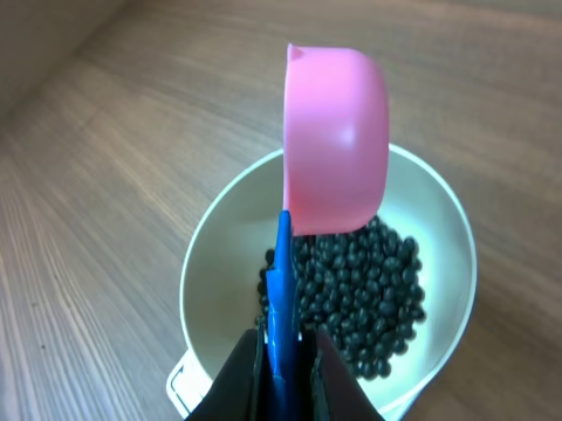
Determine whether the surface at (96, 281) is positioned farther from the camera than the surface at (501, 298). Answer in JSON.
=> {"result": true}
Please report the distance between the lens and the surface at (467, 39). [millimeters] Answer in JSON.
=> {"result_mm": 374}
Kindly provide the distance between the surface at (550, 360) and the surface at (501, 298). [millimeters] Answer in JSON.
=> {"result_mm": 44}
